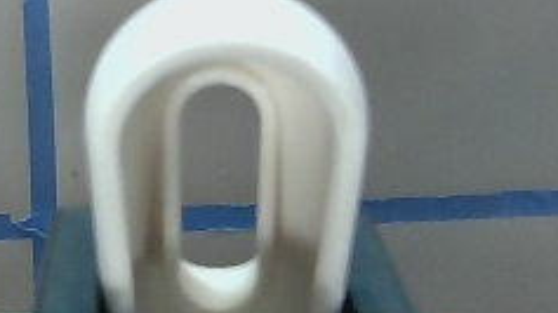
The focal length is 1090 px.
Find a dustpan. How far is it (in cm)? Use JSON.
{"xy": [229, 29], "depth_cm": 11.8}
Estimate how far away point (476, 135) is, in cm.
42.4
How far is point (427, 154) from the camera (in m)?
0.42
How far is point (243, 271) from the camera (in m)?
0.15
